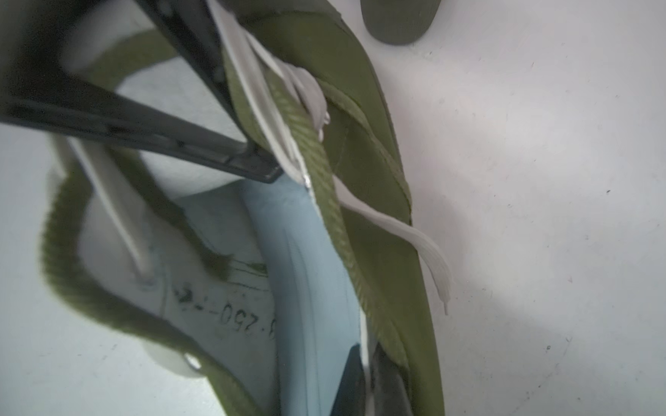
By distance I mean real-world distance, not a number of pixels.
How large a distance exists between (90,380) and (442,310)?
9.16 inches

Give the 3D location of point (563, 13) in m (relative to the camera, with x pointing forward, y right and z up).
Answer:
(0.239, 0.225, 0.178)

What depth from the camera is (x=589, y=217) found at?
0.581ft

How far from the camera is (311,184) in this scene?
7.0cm

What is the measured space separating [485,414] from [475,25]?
0.29 meters

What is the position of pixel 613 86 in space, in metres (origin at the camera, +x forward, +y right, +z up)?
(0.212, 0.247, 0.100)

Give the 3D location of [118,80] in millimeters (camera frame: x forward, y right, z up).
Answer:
(73, -59, 33)

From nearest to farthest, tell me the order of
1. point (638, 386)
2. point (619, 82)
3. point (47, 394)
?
point (638, 386), point (47, 394), point (619, 82)

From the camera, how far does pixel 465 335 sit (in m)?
0.16

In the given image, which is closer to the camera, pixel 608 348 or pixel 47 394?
pixel 608 348

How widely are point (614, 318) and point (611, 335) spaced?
0.034 ft

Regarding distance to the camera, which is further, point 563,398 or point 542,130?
point 542,130

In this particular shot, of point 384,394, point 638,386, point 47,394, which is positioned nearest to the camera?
point 384,394

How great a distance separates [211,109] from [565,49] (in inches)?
12.26

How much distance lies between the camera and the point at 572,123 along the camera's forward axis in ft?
0.66

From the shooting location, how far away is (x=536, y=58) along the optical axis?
0.22 m

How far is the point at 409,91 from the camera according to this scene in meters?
0.22

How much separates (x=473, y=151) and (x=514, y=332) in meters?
0.12

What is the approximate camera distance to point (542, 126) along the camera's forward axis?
20.3cm

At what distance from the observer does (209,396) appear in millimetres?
162

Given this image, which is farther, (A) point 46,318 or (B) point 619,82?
(B) point 619,82

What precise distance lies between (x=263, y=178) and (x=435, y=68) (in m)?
0.21

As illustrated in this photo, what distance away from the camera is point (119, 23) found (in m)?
0.07
